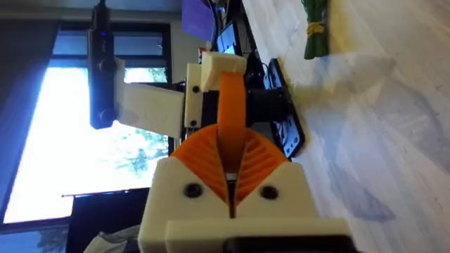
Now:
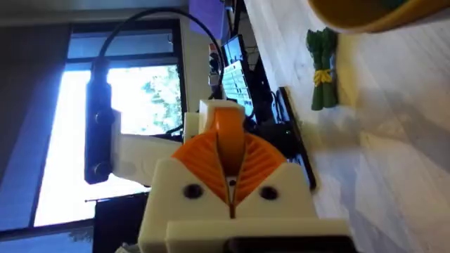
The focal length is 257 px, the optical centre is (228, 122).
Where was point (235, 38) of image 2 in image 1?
[230, 25]
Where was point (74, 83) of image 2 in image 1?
[59, 79]
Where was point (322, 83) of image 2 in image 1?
[314, 33]
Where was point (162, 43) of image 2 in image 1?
[151, 46]
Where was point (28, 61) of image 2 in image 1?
[11, 54]
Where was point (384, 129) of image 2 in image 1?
[370, 60]
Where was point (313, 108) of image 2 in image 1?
[305, 57]
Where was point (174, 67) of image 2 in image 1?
[162, 69]
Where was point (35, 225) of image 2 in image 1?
[5, 221]
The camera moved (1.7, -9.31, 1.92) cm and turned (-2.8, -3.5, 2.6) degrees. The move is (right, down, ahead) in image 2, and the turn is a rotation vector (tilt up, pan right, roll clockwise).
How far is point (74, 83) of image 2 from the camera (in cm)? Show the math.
In image 1: (59, 79)
Lens distortion: small
Without the rotation = (59, 79) rotated by (2.8, 3.5, -2.6) degrees = (77, 75)
Shift in y = 75 − 83 = -8 px, too small to triangulate
Depth ≈ 290.3 cm
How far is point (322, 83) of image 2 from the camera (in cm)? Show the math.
In image 1: (314, 33)
Lens distortion: small
Without the rotation = (314, 33) rotated by (2.8, 3.5, -2.6) degrees = (329, 12)
Shift in y = 12 − 83 = -71 px
Pixels from centre = 12 − 122 = -110 px
Depth = (focal length × move down − pixels from centre × move ahead) / shift = (257 × (-9.31) − (-110) × 1.92) / (-71) = (-2392.67 − (-211.2)) / (-71) = -2181.47 / (-71) = 30.7 cm
